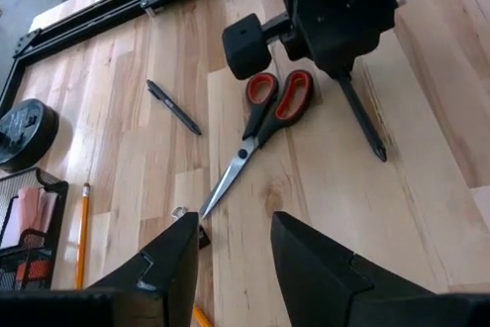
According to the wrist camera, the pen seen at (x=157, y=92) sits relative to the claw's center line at 0.8 centimeters up.
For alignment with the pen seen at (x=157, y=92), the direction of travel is left.
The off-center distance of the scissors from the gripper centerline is 4.8 centimeters right.
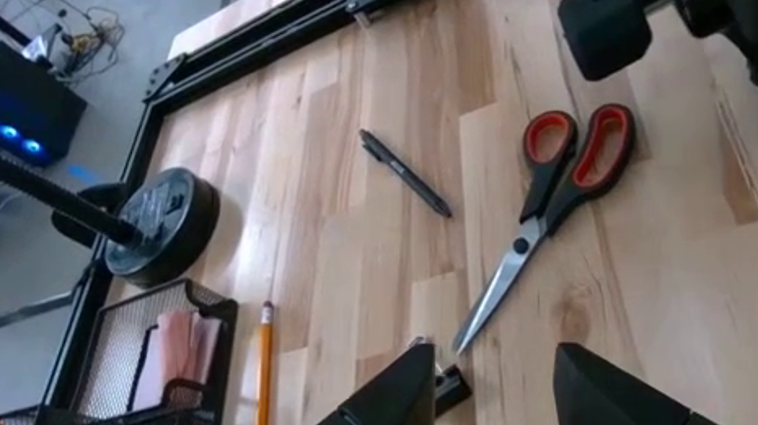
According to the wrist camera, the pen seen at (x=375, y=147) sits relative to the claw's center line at 0.8 centimeters up.
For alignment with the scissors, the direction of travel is right.
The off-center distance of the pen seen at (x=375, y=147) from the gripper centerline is 8.1 centimeters left.
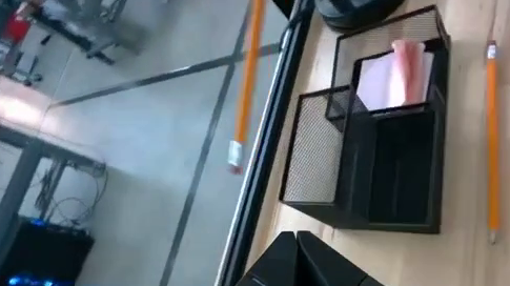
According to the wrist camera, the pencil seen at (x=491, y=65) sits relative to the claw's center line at 5.7 centimeters up.
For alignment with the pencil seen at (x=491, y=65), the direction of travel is right.
